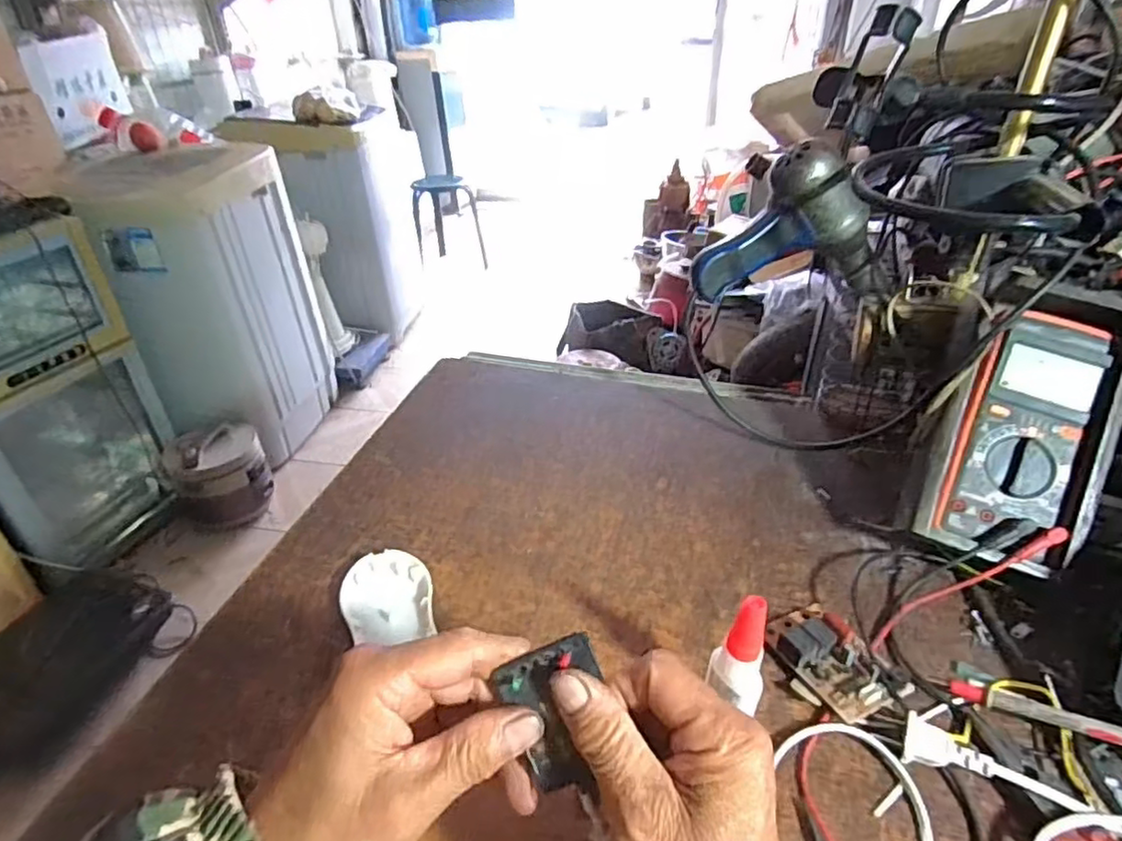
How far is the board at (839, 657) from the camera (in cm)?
40.9
